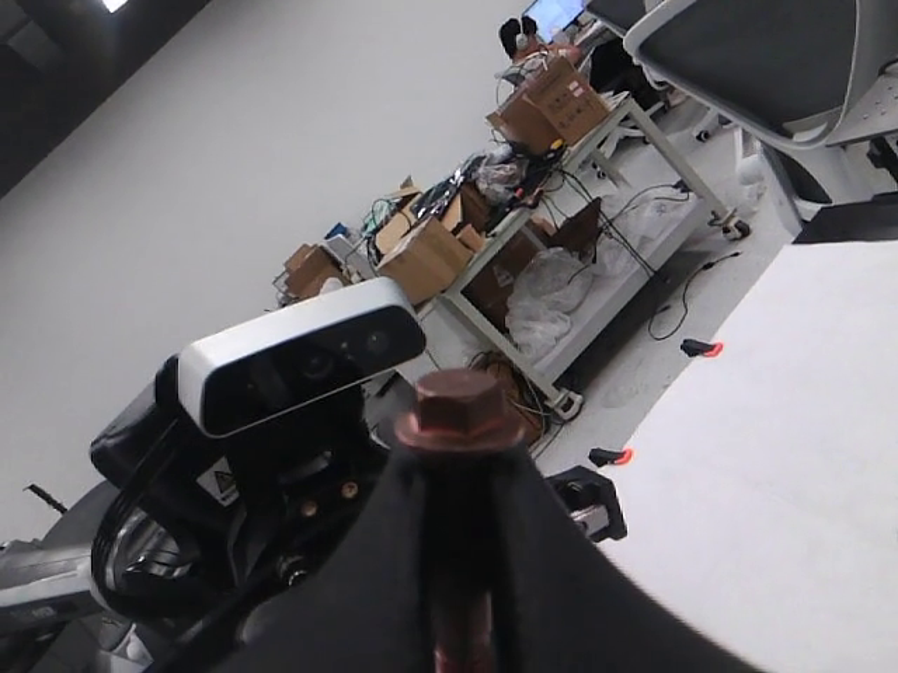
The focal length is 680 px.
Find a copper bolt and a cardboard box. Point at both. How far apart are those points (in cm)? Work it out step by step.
Copper bolt: at (463, 414), depth ≈ 10.1 cm
Cardboard box: at (556, 105), depth ≈ 235.7 cm
Offset in the image plane ≈ 78.6 cm
Depth offset = 235.7 − 10.1 = 225.6 cm
Total distance = √(offset in the image plane² + depth offset²) = √(78.6² + 225.6²) = 238.9 cm
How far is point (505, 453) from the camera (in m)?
0.10
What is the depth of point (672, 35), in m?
1.25
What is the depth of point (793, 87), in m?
1.25
